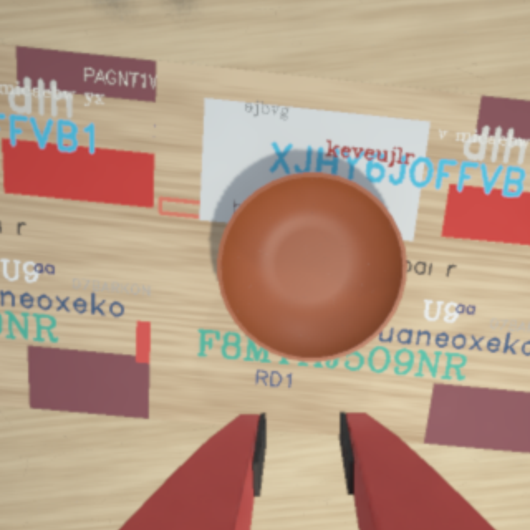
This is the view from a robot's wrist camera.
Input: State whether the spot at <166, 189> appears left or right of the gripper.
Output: left
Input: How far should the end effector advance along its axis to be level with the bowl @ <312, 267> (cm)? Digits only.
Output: 28.4
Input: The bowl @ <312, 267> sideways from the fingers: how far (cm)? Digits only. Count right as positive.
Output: 0.9
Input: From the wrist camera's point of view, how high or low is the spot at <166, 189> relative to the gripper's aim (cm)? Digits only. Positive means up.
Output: 5.1
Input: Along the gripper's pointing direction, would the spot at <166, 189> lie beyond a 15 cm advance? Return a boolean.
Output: True
